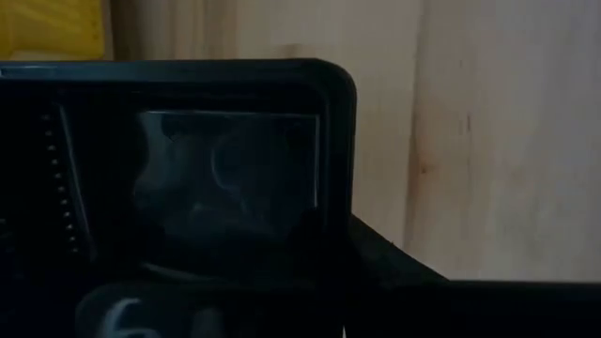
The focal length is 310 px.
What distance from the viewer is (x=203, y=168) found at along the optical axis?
16.3 cm

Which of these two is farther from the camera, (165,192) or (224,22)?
(224,22)

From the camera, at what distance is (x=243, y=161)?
0.16 metres

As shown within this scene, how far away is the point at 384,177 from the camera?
7.68 inches

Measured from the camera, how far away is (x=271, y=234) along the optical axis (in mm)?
164

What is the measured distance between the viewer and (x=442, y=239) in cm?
19.1

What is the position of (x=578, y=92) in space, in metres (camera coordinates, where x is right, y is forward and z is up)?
(0.147, 0.161, 0.042)

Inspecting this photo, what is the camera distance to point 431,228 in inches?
7.56

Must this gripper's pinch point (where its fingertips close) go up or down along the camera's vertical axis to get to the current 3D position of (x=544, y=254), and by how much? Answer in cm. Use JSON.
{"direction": "down", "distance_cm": 3.0}

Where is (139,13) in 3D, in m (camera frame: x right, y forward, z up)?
(-0.120, 0.221, 0.116)

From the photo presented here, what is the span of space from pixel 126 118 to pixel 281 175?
0.09 metres

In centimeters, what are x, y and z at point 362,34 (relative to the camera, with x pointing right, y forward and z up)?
(3.6, 18.5, 8.4)

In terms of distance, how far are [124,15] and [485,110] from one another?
0.841 feet

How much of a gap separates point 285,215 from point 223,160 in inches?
1.73

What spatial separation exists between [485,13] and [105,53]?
22.4cm

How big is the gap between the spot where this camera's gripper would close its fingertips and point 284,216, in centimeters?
5.5

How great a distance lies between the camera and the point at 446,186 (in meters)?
0.19

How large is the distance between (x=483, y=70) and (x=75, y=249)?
0.829ft

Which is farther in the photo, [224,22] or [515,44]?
[224,22]

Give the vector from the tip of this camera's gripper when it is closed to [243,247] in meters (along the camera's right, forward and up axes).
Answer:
(-0.043, 0.058, -0.023)

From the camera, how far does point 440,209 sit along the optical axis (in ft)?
0.62

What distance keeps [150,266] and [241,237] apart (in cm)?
5.9

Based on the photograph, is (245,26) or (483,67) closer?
(483,67)

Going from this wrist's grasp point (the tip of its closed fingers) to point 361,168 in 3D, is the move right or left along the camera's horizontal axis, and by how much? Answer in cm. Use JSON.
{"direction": "right", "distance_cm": 2.8}

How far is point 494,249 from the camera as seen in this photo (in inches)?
7.27
